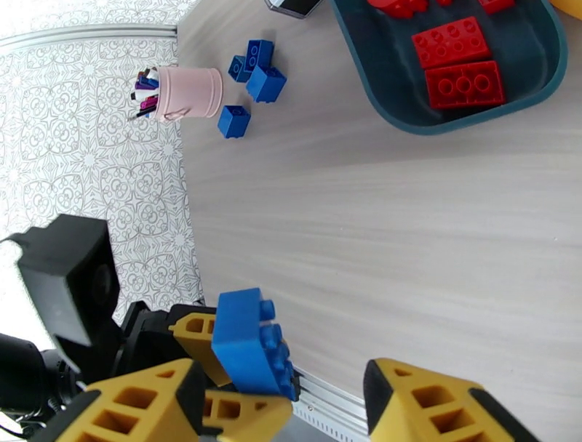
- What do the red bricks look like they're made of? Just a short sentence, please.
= The red bricks look like they are made of plastic.
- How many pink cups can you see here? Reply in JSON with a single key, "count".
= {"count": 1}
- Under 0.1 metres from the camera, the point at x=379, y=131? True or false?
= False
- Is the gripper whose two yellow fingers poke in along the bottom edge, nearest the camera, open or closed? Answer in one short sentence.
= That gripper is open, with a wide gap between its fingers.
